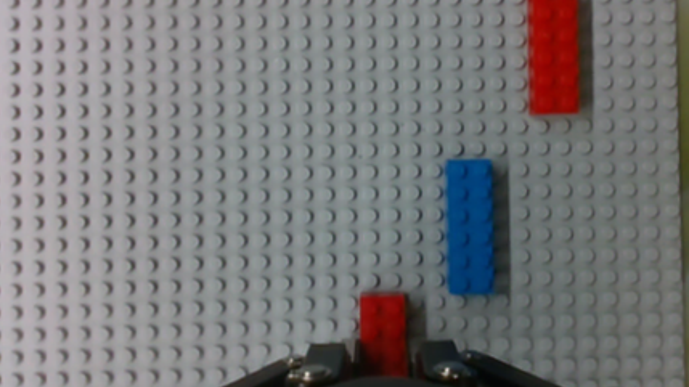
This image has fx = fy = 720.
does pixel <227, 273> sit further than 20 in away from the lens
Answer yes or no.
no
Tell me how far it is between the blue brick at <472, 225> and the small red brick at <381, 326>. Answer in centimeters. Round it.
About 5 cm apart.
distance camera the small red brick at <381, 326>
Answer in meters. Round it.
0.26 m from the camera.
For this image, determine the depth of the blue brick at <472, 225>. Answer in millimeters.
Somewhere near 254 mm.
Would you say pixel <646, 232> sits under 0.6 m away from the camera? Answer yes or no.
yes
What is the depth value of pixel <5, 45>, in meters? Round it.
Pixel <5, 45> sits about 0.26 m away.
